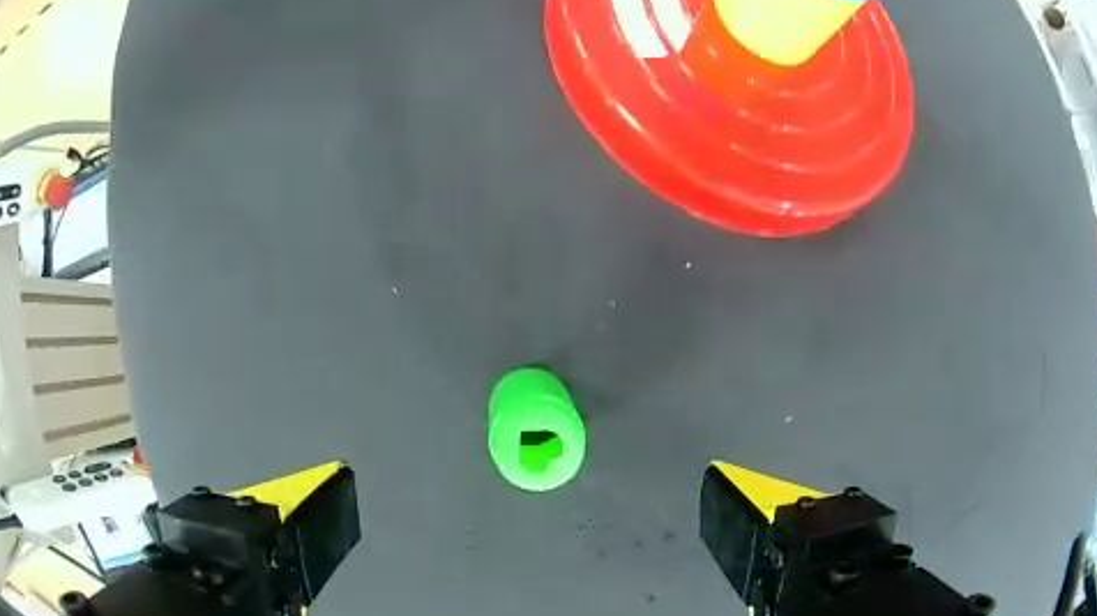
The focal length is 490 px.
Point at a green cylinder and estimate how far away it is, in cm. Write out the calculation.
Position in the image: (538, 430)
Opposite edges: (489, 429), (584, 429)
Apparent size = 584 - 489 = 95 px
Actual size ~ 2.2 cm
Distance = focal length * actual size / apparent size = 490 * 2.2 / 95 = 11.3 cm
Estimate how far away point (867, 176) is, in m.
0.152
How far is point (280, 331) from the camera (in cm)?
16.0
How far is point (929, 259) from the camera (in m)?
0.175
